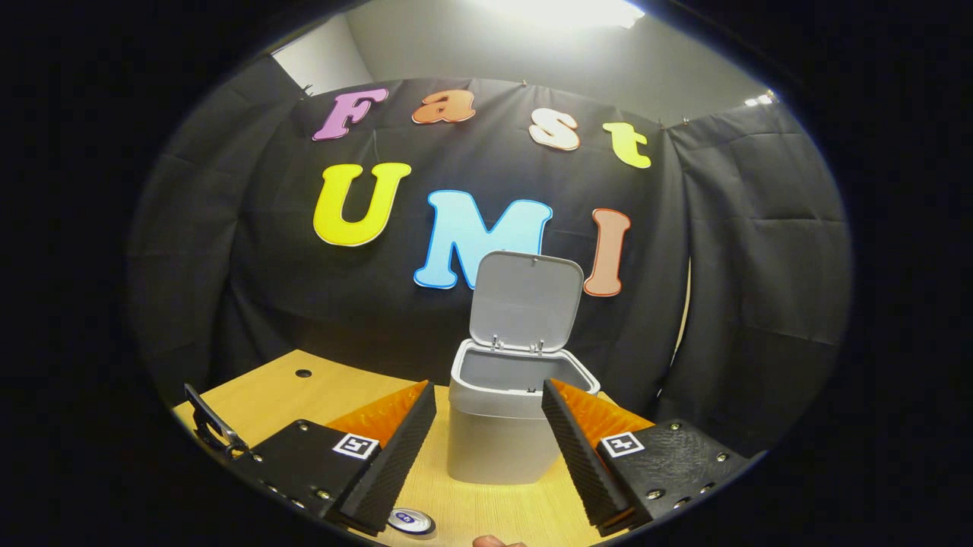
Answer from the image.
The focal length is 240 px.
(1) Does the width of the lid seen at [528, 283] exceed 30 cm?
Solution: no
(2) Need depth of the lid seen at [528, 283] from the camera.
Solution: 415 mm.
